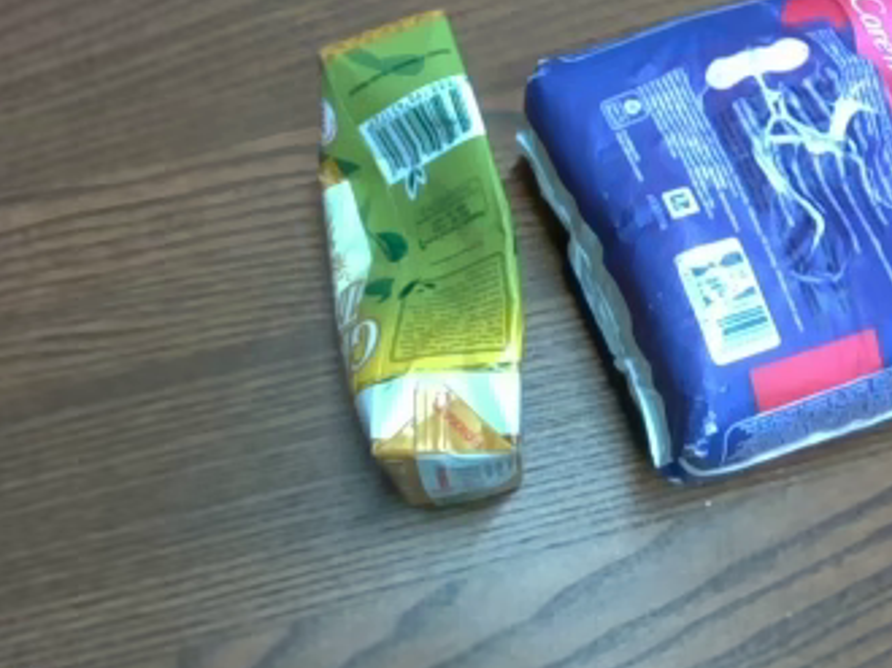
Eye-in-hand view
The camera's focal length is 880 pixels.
Prompt: To put the green packet near (x=417, y=212) on the opposite side of the white barcode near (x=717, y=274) in the camera's view, should it be moved left or right?
Response: right

Prompt: If x runs from the photo's left edge rightward, is the white barcode's x minus the green packet near (x=417, y=212)'s x positive?
Response: yes

Prompt: Would a sleeve tailored to the white barcode be too loose on the green packet near (x=417, y=212)?
Response: no

